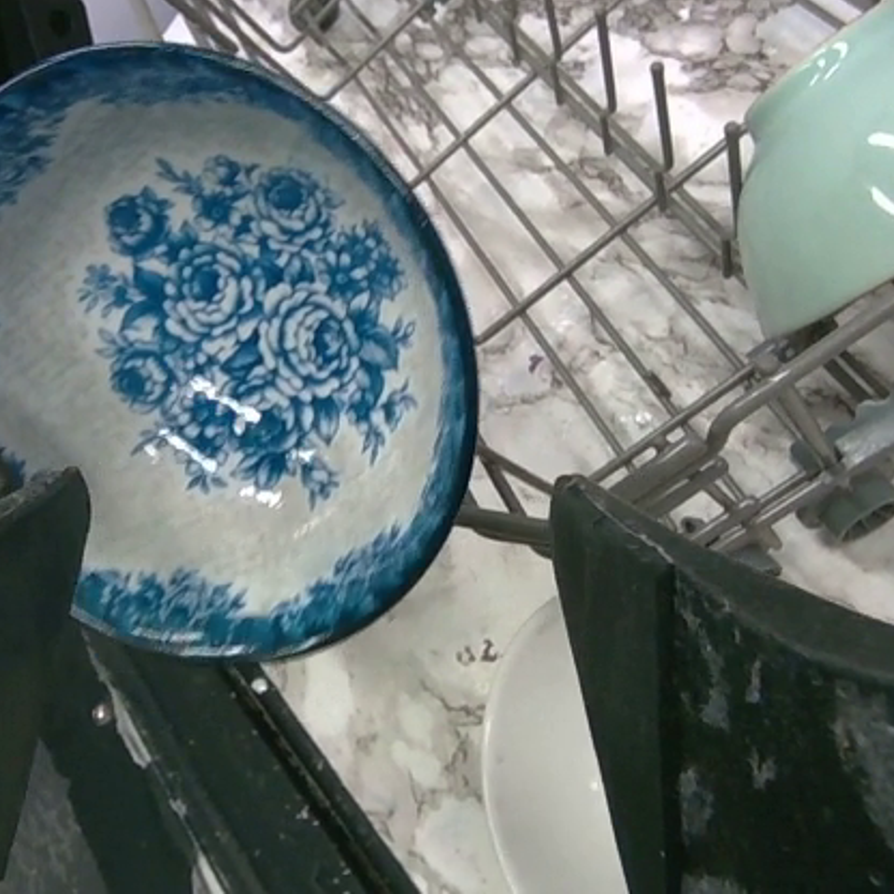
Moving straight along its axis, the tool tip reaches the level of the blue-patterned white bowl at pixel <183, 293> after 6 centimeters.
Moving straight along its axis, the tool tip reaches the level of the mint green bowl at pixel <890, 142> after 10 centimeters.
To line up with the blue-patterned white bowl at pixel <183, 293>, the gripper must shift left.
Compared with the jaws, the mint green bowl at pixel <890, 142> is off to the right.
